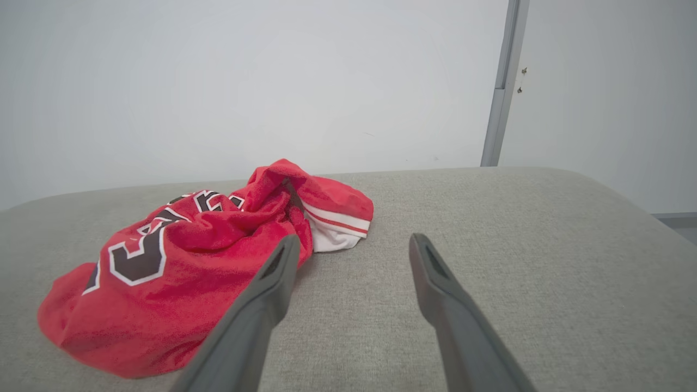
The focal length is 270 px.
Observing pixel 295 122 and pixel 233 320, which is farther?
pixel 295 122

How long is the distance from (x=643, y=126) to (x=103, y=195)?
115.5 cm

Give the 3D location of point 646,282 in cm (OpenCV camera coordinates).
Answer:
(25.3, 7.4, 21.3)

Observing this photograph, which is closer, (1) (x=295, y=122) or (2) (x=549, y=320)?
(2) (x=549, y=320)

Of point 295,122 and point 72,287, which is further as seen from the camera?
point 295,122

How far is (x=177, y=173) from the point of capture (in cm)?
61.6

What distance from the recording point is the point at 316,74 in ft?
1.684

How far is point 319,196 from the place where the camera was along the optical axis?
0.237m

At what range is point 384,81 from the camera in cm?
51.9

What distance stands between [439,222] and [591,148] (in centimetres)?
59.7

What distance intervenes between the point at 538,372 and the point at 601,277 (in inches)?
4.70

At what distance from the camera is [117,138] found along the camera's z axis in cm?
57.7

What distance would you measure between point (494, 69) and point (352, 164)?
0.333 meters

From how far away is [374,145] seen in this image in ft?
1.895

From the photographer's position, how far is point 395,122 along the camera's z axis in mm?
555

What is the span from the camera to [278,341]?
0.197 m

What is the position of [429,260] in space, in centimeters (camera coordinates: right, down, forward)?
(2.8, 2.2, 8.9)

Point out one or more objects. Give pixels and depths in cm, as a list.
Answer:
- garment (185,261): 17.1 cm
